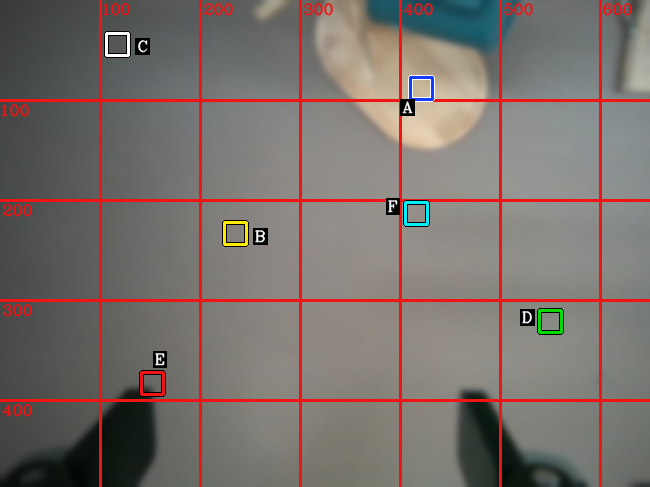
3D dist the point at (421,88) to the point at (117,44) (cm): 35.6
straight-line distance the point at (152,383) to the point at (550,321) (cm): 51.5
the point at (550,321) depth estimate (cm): 64.4
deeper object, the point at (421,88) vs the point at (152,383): point at (152,383)
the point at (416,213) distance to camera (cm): 62.3
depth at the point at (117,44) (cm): 59.6
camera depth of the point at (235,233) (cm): 63.5
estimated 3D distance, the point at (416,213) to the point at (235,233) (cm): 22.2
